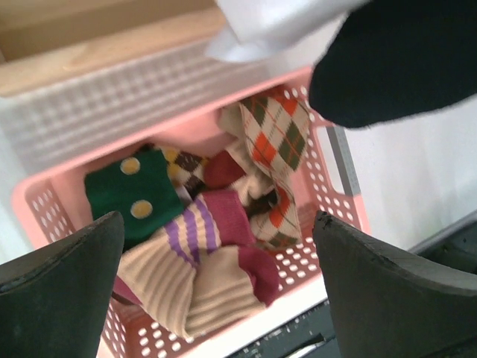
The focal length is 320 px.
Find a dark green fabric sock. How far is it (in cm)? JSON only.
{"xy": [128, 186], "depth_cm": 29.6}
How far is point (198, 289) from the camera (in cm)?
30.0
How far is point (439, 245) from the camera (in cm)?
50.5
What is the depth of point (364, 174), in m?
0.447
